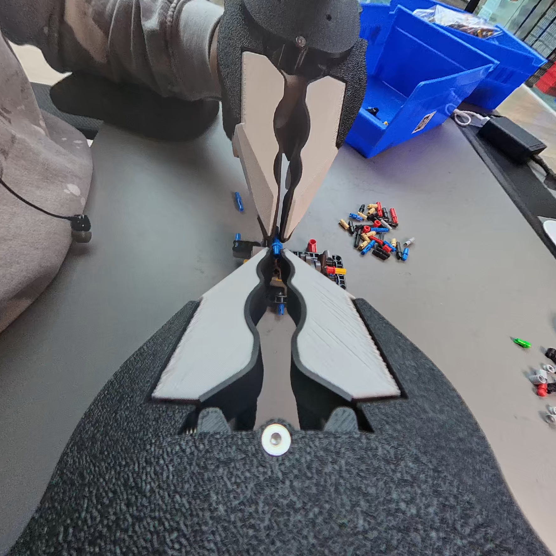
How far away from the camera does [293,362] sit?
0.074 meters

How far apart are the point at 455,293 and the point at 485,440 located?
0.847 ft

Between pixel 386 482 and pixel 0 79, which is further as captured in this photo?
pixel 0 79

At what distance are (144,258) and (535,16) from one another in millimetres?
6348

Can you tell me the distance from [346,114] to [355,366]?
15.2cm

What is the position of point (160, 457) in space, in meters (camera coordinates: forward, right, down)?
(0.049, -0.023, 0.034)

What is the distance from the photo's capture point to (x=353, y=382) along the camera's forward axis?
0.220 ft

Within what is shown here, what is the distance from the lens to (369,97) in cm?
47.2

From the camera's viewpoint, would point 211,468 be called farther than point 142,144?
No

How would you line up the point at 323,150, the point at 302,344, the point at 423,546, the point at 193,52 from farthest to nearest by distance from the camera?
the point at 193,52 → the point at 323,150 → the point at 302,344 → the point at 423,546

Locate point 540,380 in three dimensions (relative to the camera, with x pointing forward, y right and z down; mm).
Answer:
(229, 238, 93)

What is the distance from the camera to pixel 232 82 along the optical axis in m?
0.138

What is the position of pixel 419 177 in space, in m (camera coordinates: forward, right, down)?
(0.371, 0.209, -0.149)

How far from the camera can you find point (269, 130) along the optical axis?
14.4 centimetres

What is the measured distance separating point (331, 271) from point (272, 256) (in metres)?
0.091

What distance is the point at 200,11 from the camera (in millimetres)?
213

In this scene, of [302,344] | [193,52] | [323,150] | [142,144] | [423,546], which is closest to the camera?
[423,546]

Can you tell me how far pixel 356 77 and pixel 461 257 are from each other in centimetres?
24.4

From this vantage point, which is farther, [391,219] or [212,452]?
[391,219]

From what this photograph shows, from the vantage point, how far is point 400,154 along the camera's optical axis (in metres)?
0.395

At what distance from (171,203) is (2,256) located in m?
0.128

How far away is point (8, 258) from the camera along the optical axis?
15.3 centimetres

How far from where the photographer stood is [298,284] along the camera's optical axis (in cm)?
10.5
